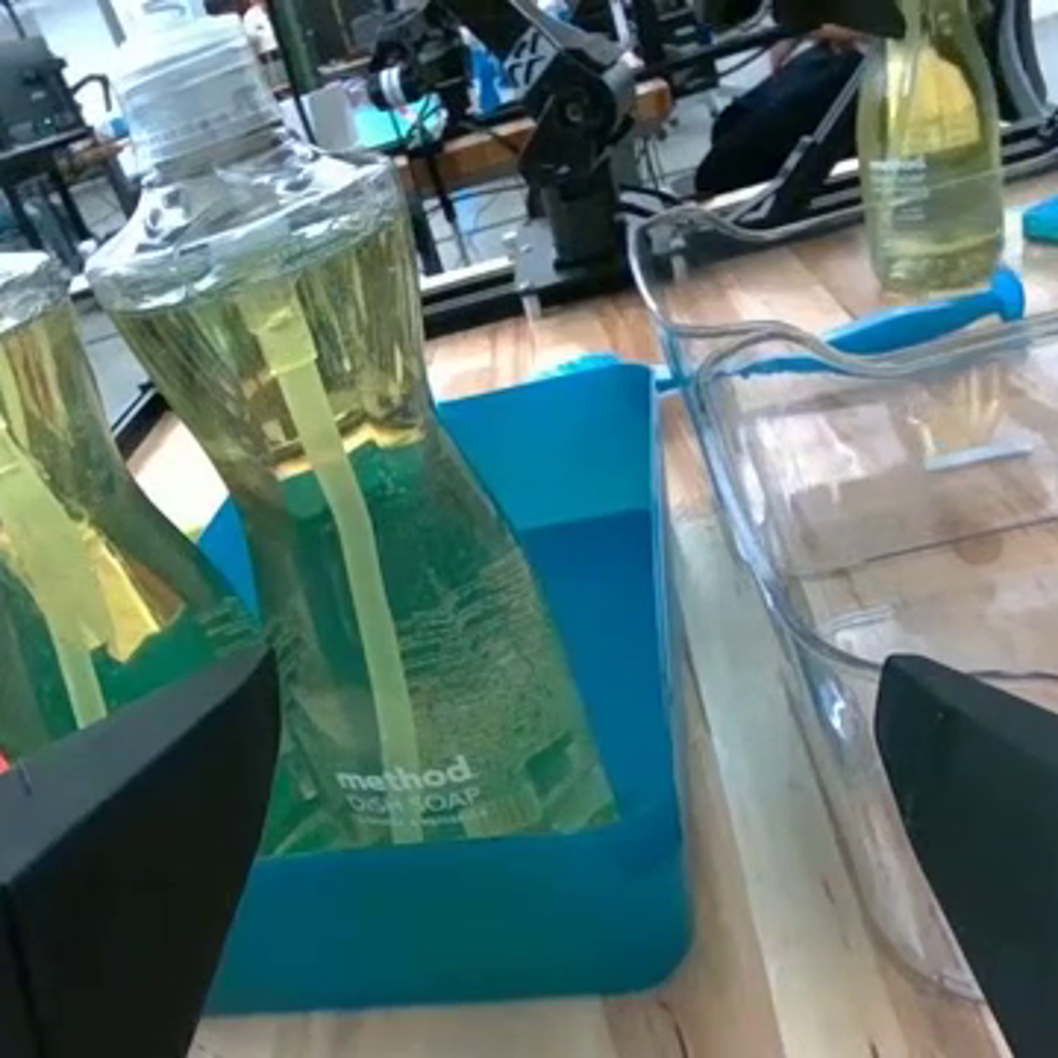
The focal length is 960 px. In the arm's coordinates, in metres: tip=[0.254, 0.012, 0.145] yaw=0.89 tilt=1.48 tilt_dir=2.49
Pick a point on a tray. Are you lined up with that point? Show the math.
Tray: at (630, 839)
Going straight down, the gripper lands: below the image
Gap right in the image ~ -0.010 m
Gap up in the image ~ 0.073 m
Image right, in the arm's axes = (cos(yaw), sin(yaw)) = (cos(0.89), sin(0.89)) = (0.629, 0.777)
Image up, in the arm's axes = (-sin(yaw), cos(yaw)) = (-0.777, 0.629)
Move = gap right * image right + gap up * image up = -0.010 * (0.629, 0.777) + 0.073 * (-0.777, 0.629) = (-0.063, 0.038) m
Goal = tip + move = (0.254, 0.012) + (-0.063, 0.038) = (0.191, 0.050) m
Length of the move = sqrt((-0.063)**2 + 0.038**2) = 0.074 m
Lined up (within 0.02 m)? 0.074 >= 0.02, so no
